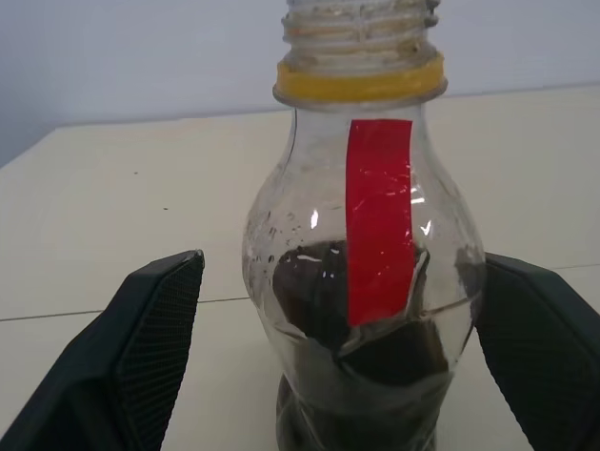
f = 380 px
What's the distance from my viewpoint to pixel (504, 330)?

79 mm, roughly.

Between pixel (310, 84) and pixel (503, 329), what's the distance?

About 64 mm apart.

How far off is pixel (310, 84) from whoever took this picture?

Estimated at 70 mm.

